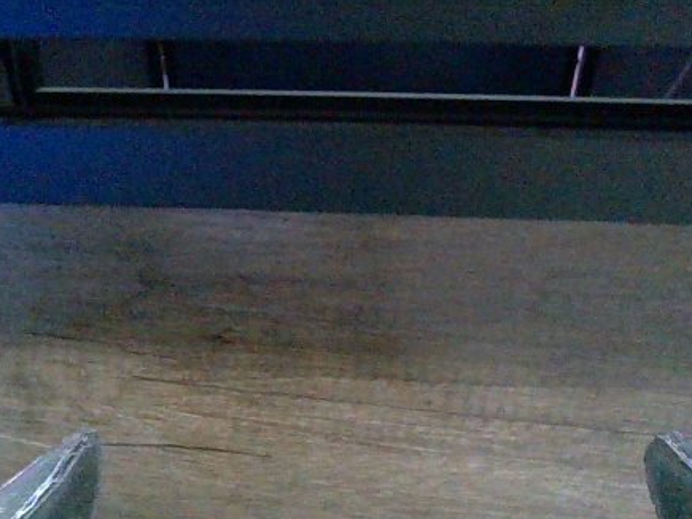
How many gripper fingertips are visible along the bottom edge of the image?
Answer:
Two gripper fingertips are visible.
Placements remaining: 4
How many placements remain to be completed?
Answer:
There are 4 placements remaining.
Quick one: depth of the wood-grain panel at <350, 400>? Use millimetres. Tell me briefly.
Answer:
Estimated at 259 mm.
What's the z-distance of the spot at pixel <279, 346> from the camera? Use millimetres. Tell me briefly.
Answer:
Roughly 251 mm from the viewpoint.
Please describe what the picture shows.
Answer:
The picture shows a brown wood-grain surface with dark cracks and knots, a dark bluish structure with a horizontal opening above it, and gripper fingertips at the lower corners.
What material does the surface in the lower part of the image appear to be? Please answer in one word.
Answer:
Wood
